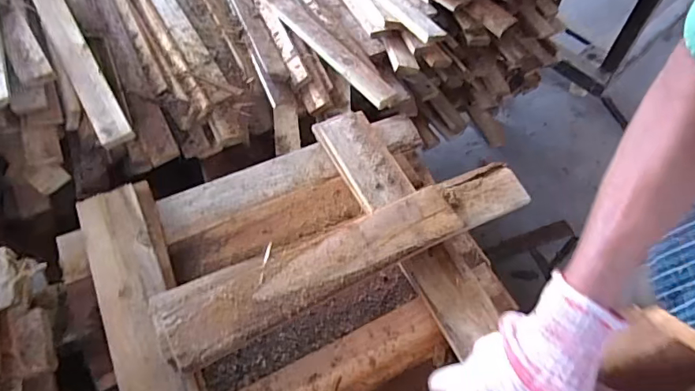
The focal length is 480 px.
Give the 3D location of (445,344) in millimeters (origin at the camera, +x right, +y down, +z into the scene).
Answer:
(120, 180, 576)

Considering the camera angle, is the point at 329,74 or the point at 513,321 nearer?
the point at 513,321

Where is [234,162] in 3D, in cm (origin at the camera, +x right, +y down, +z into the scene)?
(-19.4, -5.8, 84.0)

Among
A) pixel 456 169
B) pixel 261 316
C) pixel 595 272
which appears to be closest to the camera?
pixel 595 272

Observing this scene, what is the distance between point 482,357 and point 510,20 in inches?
23.66

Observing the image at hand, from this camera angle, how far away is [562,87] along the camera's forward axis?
4.849 feet

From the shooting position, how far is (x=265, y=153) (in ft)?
2.819

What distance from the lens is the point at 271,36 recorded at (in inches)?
35.08

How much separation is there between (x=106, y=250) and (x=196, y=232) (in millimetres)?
108

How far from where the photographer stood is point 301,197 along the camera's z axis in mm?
689

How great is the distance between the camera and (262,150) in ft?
2.810

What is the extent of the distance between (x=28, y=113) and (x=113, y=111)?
0.108 metres

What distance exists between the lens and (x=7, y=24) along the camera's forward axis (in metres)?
0.734

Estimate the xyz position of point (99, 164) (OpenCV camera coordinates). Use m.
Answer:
(-0.369, -0.047, 0.735)

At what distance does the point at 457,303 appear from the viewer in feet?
1.889

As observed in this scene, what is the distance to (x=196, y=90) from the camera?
773 millimetres

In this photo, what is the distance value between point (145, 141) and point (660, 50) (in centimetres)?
160.1

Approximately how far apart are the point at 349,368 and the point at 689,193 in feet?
1.309

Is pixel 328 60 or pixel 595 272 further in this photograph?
pixel 328 60

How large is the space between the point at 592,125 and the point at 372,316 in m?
1.123

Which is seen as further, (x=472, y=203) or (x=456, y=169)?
(x=456, y=169)

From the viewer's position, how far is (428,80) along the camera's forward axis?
3.178 ft

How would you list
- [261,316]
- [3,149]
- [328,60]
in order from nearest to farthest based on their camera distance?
[261,316] → [3,149] → [328,60]
